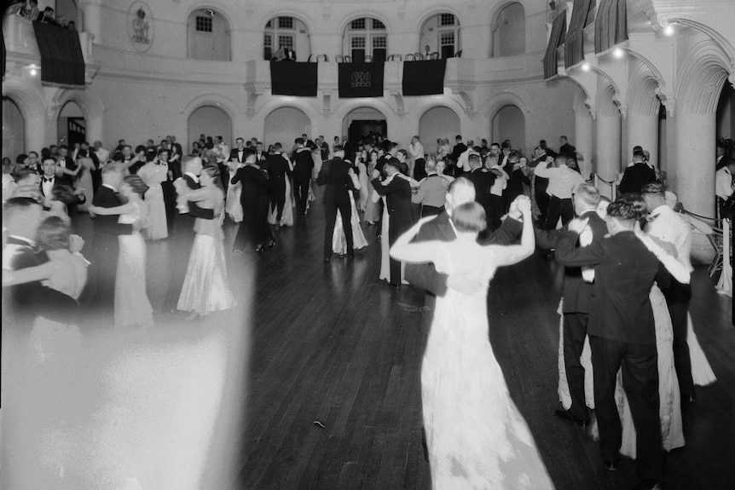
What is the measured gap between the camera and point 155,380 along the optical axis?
588 centimetres

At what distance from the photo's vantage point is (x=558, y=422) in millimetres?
5102

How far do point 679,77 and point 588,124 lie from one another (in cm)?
777

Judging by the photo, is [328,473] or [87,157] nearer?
[328,473]

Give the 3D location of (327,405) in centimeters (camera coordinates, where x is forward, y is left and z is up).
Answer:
(546, 29, -117)

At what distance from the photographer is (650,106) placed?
14047mm

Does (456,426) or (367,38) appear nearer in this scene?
(456,426)

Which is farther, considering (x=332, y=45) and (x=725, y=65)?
(x=332, y=45)

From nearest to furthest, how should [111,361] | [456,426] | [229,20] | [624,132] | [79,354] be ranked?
[456,426], [79,354], [111,361], [624,132], [229,20]

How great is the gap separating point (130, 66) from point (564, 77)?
13.6 metres

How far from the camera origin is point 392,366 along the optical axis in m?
6.39

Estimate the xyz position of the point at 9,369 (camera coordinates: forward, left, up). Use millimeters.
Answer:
(4434, 2114, -736)

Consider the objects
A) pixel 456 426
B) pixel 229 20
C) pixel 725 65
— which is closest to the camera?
pixel 456 426

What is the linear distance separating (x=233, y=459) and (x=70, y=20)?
20459mm

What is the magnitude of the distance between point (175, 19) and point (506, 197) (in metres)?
15.8

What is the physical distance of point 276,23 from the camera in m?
28.5

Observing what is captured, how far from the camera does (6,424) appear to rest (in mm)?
4230

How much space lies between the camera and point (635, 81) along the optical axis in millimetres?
13805

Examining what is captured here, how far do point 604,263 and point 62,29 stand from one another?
60.8ft

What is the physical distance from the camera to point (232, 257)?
1192 centimetres

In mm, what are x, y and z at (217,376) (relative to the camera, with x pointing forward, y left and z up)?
(6043, 1212, -1058)

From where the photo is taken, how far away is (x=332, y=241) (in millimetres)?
11484

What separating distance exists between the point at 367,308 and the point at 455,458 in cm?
465
